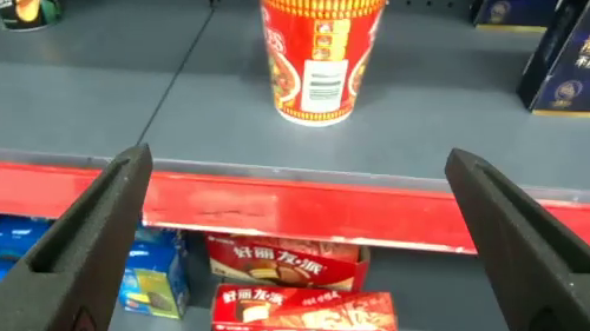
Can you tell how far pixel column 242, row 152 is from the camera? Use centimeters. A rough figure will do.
It's roughly 27cm from the lens.
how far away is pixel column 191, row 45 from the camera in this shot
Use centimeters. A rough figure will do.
Looks like 40cm.
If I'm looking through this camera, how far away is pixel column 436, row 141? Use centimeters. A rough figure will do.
About 29cm from the camera.
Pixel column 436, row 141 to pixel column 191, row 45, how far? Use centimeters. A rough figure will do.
Looks like 26cm.
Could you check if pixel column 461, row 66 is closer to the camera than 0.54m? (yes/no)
yes
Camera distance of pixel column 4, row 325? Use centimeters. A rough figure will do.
Around 6cm.
